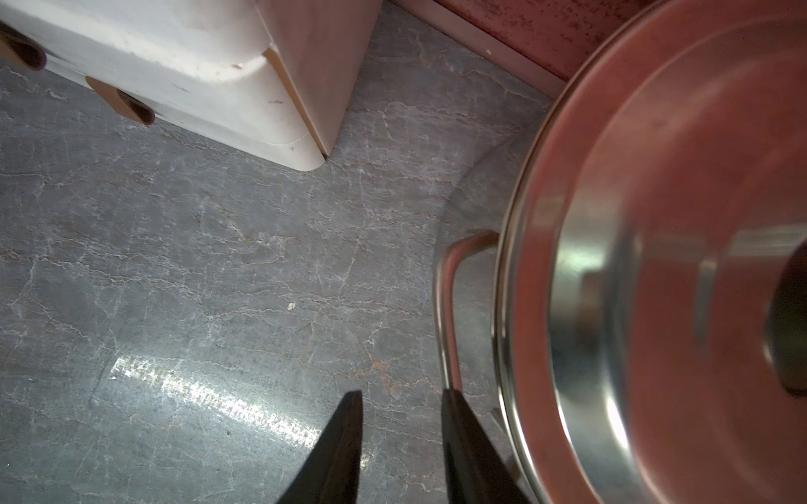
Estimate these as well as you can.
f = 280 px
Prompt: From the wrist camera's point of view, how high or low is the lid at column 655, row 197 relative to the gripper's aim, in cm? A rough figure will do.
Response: 6cm up

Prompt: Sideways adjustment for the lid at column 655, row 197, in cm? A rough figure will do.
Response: 9cm right

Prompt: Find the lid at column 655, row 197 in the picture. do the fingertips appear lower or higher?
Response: lower

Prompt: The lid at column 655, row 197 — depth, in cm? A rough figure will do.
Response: roughly 10cm

